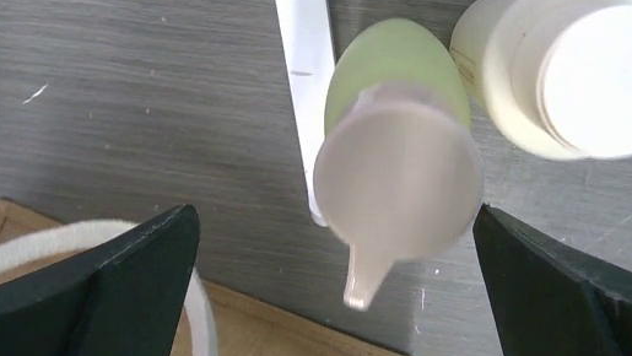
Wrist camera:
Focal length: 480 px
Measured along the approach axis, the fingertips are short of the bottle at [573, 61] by 3.2 centimetres.
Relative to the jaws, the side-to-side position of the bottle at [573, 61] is 7.1 centimetres right.
